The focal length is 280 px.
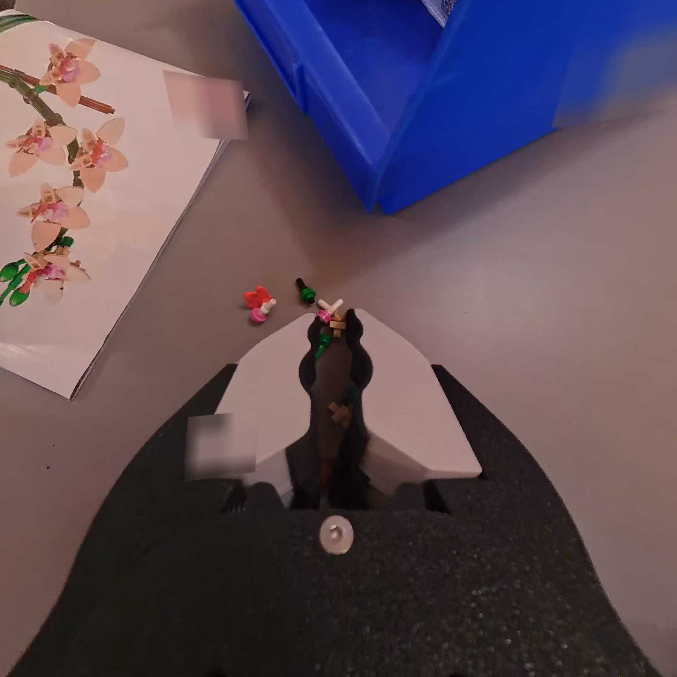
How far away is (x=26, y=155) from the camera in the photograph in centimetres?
16.8

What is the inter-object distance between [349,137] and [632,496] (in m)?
0.196

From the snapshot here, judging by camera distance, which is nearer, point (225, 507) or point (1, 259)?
point (225, 507)

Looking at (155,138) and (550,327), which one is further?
(155,138)

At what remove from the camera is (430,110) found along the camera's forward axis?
0.086m

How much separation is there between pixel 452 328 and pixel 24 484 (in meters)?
0.219

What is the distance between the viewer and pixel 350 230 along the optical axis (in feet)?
0.512

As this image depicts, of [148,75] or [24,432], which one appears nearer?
[24,432]

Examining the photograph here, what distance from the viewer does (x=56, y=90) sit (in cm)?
17.5

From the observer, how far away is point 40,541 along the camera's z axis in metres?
0.129

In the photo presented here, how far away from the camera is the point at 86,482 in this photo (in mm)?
133

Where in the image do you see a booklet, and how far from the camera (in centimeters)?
(146, 238), 15.7 centimeters

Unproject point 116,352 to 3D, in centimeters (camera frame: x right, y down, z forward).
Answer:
(-11.4, 0.7, 14.5)

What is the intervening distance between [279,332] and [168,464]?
2.25 inches

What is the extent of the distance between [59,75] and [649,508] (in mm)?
394

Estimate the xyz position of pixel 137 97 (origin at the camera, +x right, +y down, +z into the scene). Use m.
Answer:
(-0.123, -0.148, 0.174)

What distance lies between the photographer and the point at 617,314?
14.3cm

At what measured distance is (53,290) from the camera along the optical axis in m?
0.152
